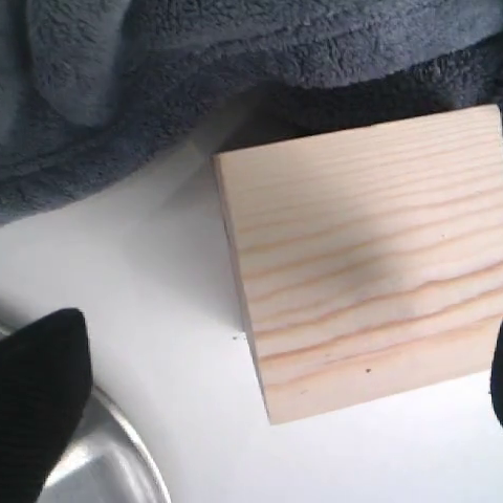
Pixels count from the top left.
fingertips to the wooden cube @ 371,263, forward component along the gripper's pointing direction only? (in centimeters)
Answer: 2.8 centimeters.
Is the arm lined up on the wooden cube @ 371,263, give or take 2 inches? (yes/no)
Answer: Yes
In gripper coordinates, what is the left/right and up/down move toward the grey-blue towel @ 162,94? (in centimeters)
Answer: Move the gripper 4.3 centimeters to the left and 5.5 centimeters up.
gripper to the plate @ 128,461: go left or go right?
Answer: I'm going with left.
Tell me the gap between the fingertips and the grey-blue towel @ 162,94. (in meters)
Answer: Around 0.109 meters, I'd say.
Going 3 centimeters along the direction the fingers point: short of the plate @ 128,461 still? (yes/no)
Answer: Yes
